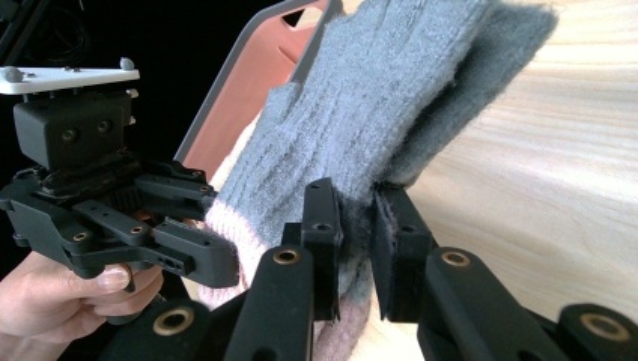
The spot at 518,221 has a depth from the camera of 195 mm.
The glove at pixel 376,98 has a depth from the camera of 98 mm.
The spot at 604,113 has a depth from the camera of 185 mm.
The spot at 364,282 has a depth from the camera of 100 mm.
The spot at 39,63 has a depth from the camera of 784 mm.
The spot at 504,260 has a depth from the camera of 191 mm.
